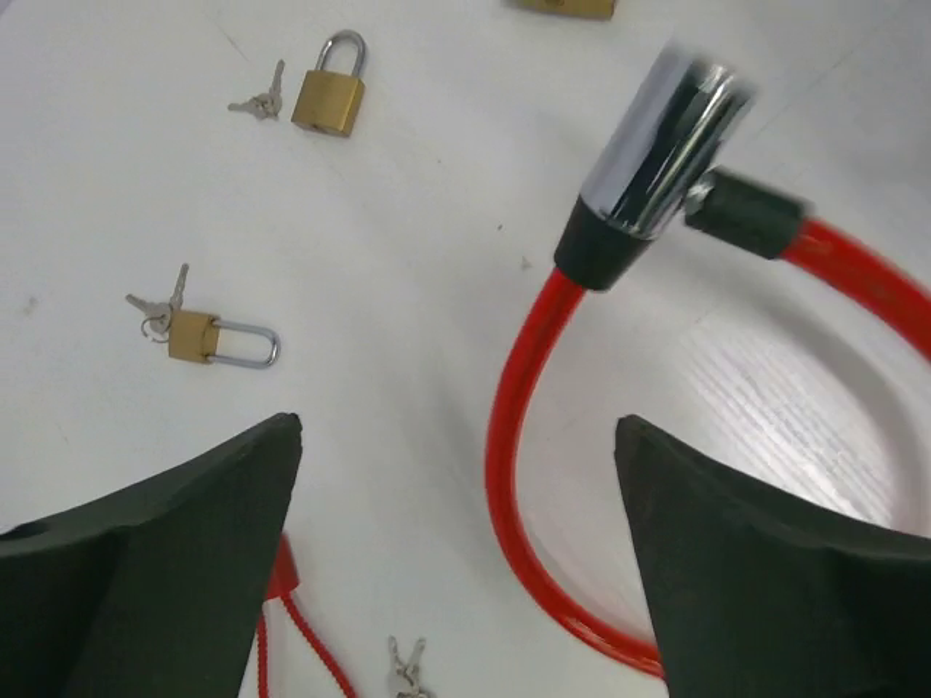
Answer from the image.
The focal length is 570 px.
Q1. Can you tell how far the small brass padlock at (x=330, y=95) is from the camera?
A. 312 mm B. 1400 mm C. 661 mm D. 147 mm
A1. A

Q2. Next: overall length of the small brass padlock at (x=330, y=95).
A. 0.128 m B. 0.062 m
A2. B

